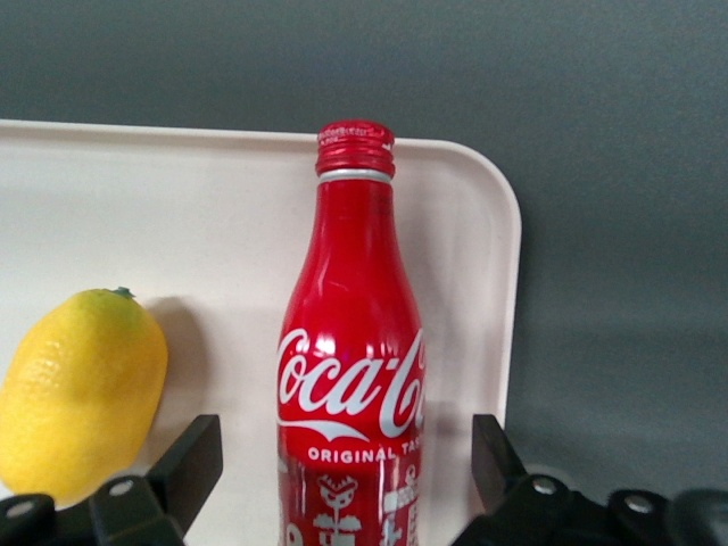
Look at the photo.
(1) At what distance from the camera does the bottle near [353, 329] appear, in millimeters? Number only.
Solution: 139
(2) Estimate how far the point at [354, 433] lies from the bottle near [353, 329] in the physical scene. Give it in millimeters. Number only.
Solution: 32
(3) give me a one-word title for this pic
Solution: Grasping
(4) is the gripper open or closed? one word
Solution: open
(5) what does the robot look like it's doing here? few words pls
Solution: reaching to grasp a bottle
